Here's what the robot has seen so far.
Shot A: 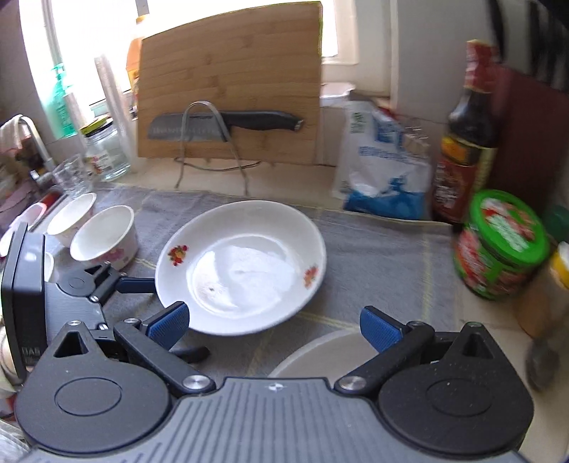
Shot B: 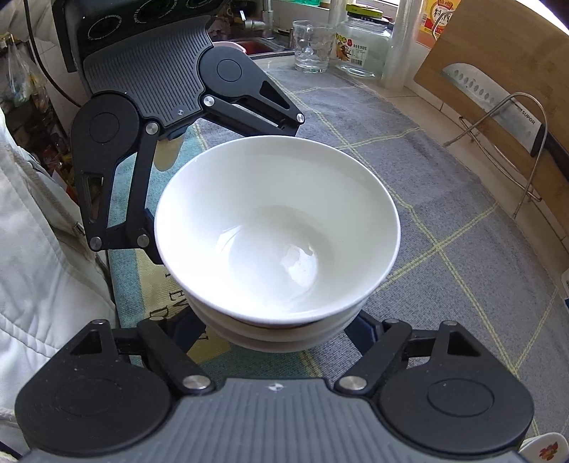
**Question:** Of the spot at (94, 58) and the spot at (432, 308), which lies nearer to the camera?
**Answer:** spot at (94, 58)

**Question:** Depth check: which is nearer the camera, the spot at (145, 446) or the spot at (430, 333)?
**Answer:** spot at (145, 446)

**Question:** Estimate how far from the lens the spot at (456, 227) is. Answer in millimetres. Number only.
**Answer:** 211

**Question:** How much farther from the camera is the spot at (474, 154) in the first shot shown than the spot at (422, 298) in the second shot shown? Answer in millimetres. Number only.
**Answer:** 49

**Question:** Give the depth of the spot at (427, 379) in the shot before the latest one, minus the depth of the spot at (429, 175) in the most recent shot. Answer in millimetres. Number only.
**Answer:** -201

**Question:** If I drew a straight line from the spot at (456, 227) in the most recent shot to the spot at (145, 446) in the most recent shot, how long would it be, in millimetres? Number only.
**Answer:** 268

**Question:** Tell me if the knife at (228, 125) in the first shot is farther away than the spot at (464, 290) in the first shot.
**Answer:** Yes

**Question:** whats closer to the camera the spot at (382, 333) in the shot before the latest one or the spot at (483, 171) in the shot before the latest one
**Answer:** spot at (382, 333) in the shot before the latest one

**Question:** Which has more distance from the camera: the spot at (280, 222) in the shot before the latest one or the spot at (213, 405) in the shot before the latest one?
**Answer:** spot at (280, 222) in the shot before the latest one

